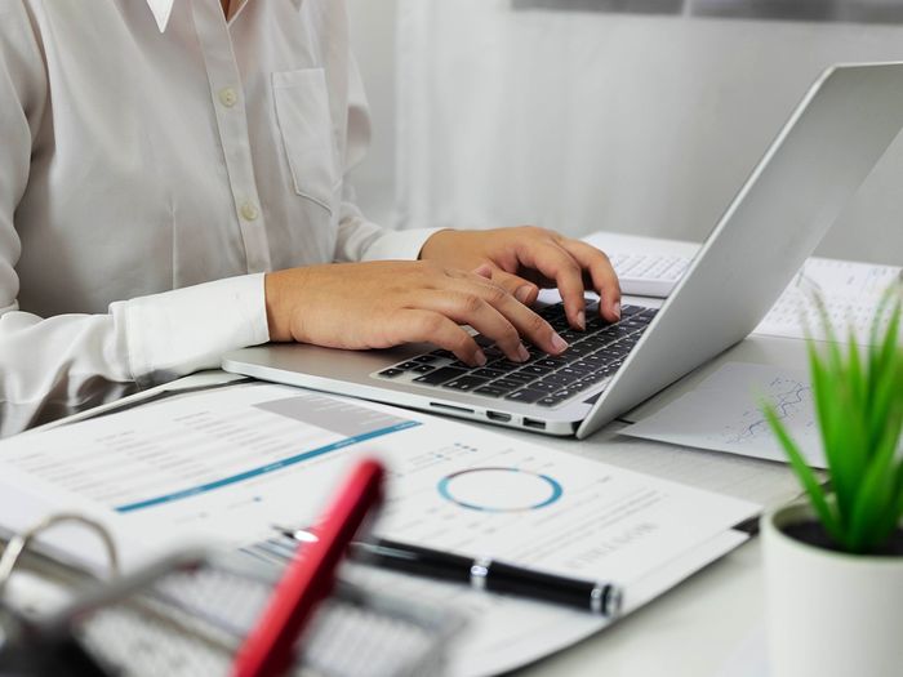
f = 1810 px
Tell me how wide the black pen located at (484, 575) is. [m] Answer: 0.012
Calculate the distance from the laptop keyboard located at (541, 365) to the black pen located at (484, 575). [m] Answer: 0.291
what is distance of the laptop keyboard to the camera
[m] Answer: 0.995
